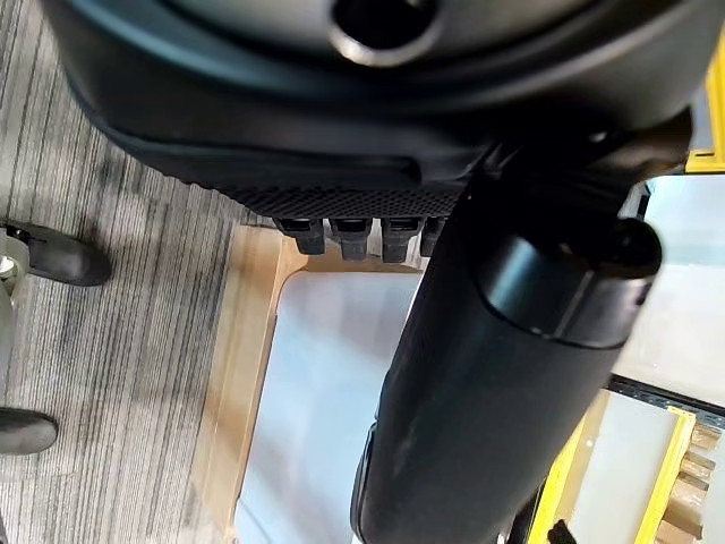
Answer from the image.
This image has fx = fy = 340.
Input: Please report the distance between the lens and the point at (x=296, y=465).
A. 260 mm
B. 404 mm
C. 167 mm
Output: B.
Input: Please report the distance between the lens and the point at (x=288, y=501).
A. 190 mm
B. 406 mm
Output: B.
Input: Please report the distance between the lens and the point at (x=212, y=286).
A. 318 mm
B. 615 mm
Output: B.
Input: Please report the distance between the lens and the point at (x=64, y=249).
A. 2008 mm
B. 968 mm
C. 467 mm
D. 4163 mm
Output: C.
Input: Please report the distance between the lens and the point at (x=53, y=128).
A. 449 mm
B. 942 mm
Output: A.
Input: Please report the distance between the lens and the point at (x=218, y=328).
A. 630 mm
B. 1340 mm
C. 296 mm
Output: A.
